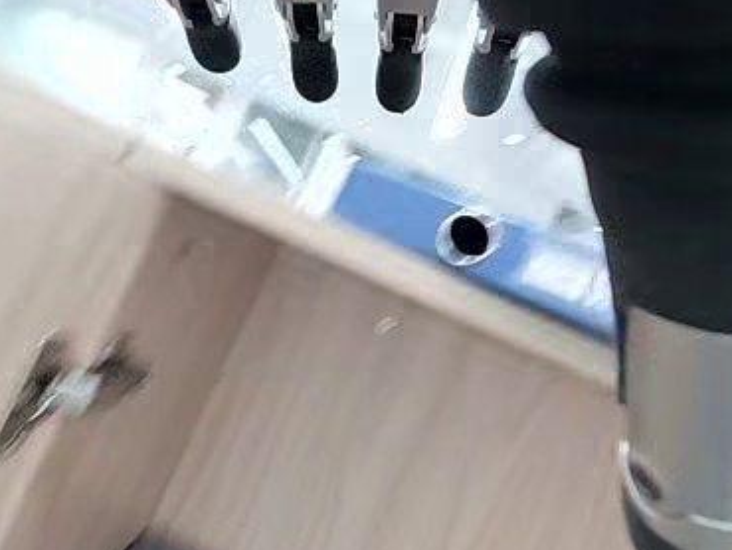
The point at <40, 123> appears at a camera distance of 0.252 meters.
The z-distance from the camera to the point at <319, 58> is 0.179 meters.
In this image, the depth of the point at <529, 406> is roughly 0.602 meters.
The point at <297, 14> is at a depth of 0.164 meters.
